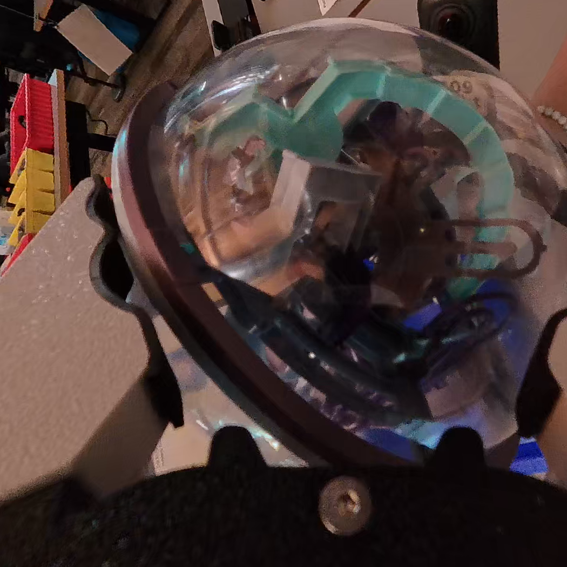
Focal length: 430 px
### For this image, determine the depth of the spot at [436, 144]. Tell me briefly.
Depth: 11.1 centimeters.

### Compute the norm of the vector from the spot at [118, 0] to the maze ball at pixel [347, 238]. Tell me briefly.
They're about 474.2 centimeters apart.

### Between the spot at [118, 0] and the spot at [372, 203], which is at greater depth? Tell me briefly.
the spot at [118, 0]

### Quick one: depth of the maze ball at pixel [347, 238]? Tell me briefly.
It's 10.8 centimeters away.

### Which of these two is further from the camera: the spot at [256, 213], the spot at [199, 21]? Tell me briefly.
The more distant is the spot at [199, 21].

### how far away is the spot at [199, 21] from the spot at [436, 144]
Tell me briefly.
Somewhere around 306.9 centimeters.

### Which is the far one, the spot at [538, 413] or the spot at [526, 348]? Tell me briefly.
That would be the spot at [526, 348].

